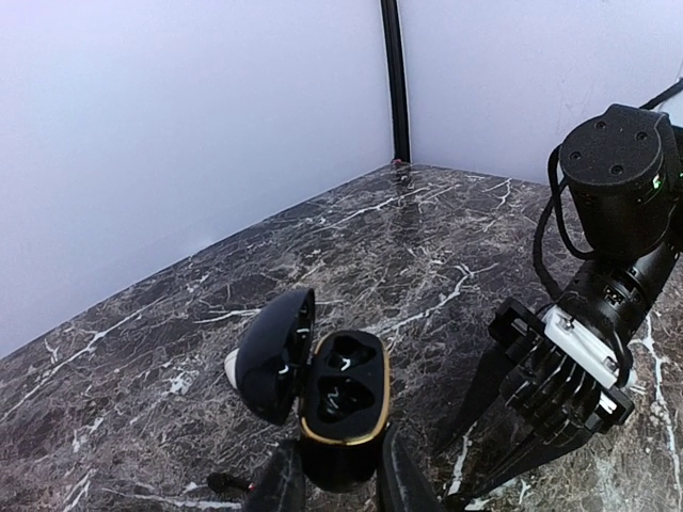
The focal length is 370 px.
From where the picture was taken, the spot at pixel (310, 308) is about 108 mm away.
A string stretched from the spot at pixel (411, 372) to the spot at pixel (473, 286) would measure 145 mm.
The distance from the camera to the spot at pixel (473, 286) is 385 mm.
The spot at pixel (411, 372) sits 291 mm from the camera.
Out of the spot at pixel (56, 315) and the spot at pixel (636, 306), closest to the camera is the spot at pixel (636, 306).
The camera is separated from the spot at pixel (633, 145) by 129 mm.
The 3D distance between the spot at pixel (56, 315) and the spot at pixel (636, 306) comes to 631 mm.
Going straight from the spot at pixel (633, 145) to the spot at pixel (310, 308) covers 168 mm.
